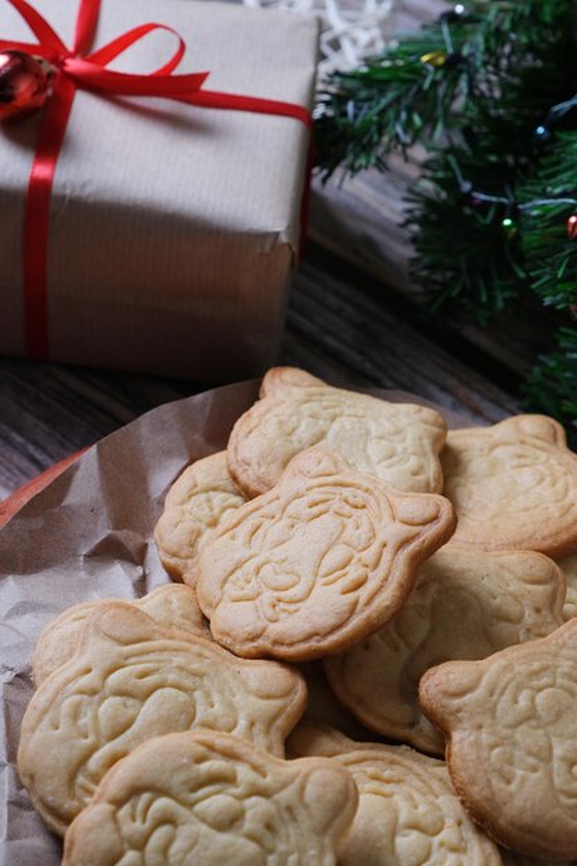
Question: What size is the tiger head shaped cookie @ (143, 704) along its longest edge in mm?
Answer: Roughly 70 millimetres

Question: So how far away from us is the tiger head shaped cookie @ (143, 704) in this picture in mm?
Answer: Roughly 434 millimetres

